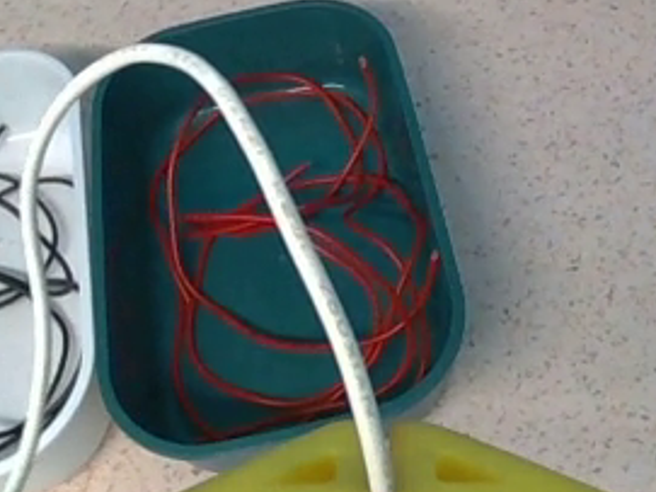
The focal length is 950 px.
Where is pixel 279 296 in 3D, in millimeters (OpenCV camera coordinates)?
(-25, 25, 503)

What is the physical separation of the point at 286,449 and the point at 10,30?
60.8cm

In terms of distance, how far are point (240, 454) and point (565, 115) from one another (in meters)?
0.27

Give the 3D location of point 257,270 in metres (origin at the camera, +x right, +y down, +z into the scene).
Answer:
(-0.037, 0.012, 0.513)

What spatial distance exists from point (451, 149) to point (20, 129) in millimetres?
258

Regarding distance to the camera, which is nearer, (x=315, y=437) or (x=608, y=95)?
(x=315, y=437)

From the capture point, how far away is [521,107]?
21.35 inches

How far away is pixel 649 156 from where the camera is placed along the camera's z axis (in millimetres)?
514

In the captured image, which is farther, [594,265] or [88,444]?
[594,265]

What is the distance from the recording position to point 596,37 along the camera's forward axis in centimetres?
55.9

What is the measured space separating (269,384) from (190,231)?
10.1cm

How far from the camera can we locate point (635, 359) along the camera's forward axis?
18.14 inches

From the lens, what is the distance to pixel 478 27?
57.7 cm

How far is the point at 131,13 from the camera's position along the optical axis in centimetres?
62.6

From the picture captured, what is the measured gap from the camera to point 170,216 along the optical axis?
1.658ft

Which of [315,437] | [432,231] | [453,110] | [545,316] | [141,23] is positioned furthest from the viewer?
[141,23]

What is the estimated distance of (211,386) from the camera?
1.588 feet

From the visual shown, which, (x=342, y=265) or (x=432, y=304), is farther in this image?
(x=342, y=265)

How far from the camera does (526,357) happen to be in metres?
0.47

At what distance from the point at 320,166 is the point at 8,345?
0.625 feet

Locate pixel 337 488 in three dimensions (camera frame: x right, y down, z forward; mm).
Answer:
(1, 20, 81)

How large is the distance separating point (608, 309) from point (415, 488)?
41.8 centimetres

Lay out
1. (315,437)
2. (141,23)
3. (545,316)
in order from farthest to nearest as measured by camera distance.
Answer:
1. (141,23)
2. (545,316)
3. (315,437)
